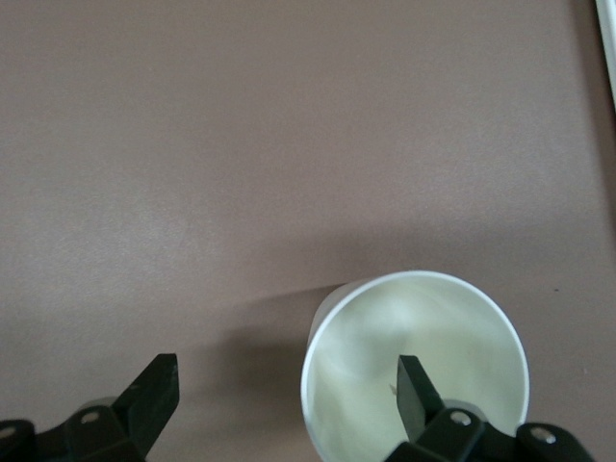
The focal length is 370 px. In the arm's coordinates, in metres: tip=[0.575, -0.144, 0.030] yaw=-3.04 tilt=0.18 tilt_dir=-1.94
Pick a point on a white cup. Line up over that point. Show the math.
White cup: at (428, 315)
Going straight down, the gripper lands at: (286, 355)
Gap right in the image ≈ 0.072 m
Gap up in the image ≈ 0.021 m
Image right, in the arm's axes = (cos(yaw), sin(yaw)) = (cos(-3.04), sin(-3.04)) = (-0.995, -0.101)
Image up, in the arm's axes = (-sin(yaw), cos(yaw)) = (0.101, -0.995)
Move = gap right · image right + gap up · image up = 0.072 · (-0.995, -0.101) + 0.021 · (0.101, -0.995) = (-0.070, -0.028) m
Target = tip + move = (0.575, -0.144) + (-0.070, -0.028) = (0.505, -0.172) m
Length of the move = √((-0.070)² + (-0.028)²) = 0.075 m
Already lined up (within 0.02 m)? 0.075 ≥ 0.02, so no
